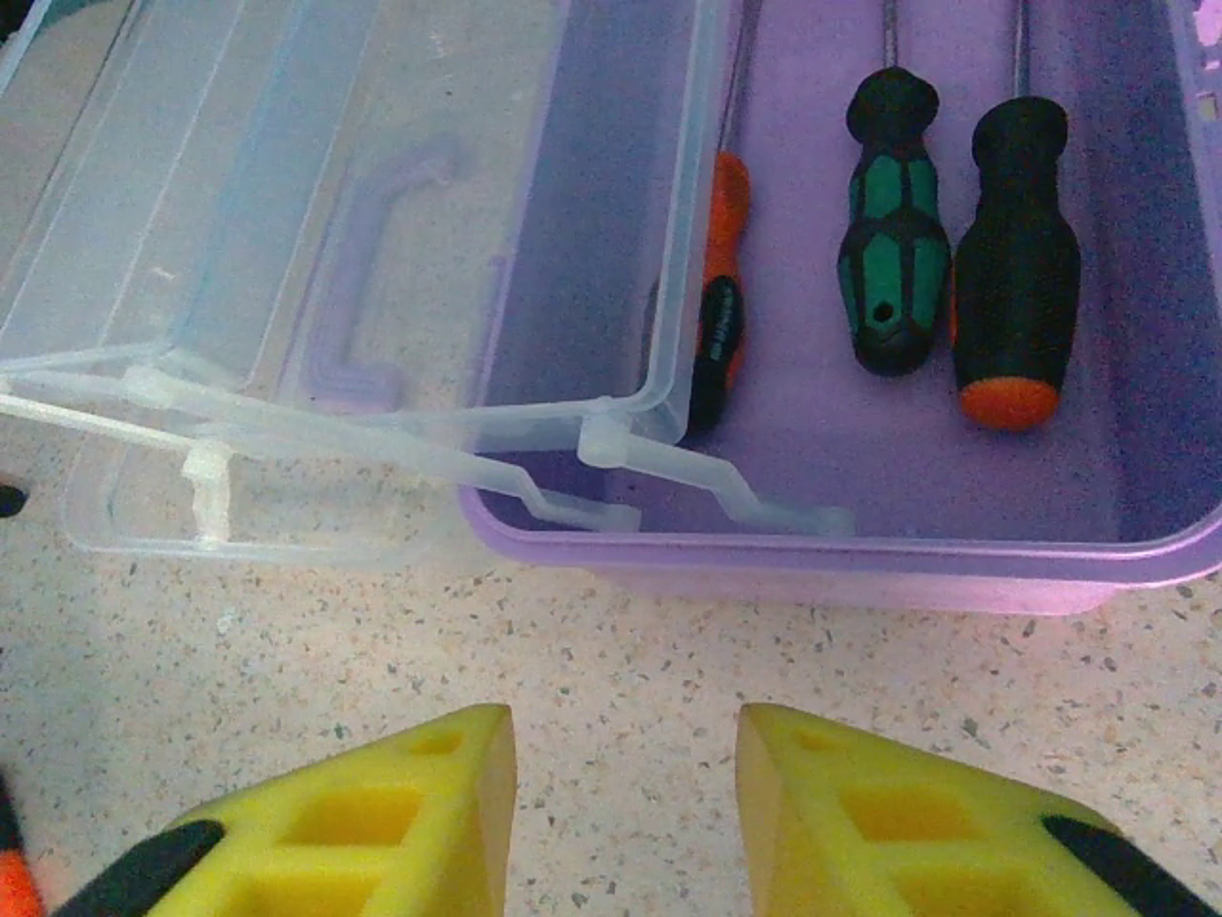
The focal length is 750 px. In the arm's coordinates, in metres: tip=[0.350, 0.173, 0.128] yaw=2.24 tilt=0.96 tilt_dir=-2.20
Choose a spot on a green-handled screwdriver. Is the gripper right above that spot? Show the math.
Green-handled screwdriver: at (888, 218)
Going straight down, the gripper lands at: (783, 784)
Gap right in the picture ≈ 0.049 m
Gap up in the picture ≈ 0.141 m
Picture right, in the arm's axes = (cos(yaw), sin(yaw)) = (cos(2.24), sin(2.24)) = (-0.620, 0.784)
Picture up, in the arm's axes = (-sin(yaw), cos(yaw)) = (-0.784, -0.620)
Move = gap right * picture right + gap up * picture up = 0.049 * (-0.620, 0.784) + 0.141 * (-0.784, -0.620) = (-0.141, -0.049) m
Target = tip + move = (0.350, 0.173) + (-0.141, -0.049) = (0.209, 0.124) m
Distance to move = sqrt((-0.141)^2 + (-0.049)^2) = 0.149 m
Lined up (within 0.02 m)? 0.149 >= 0.02, so no
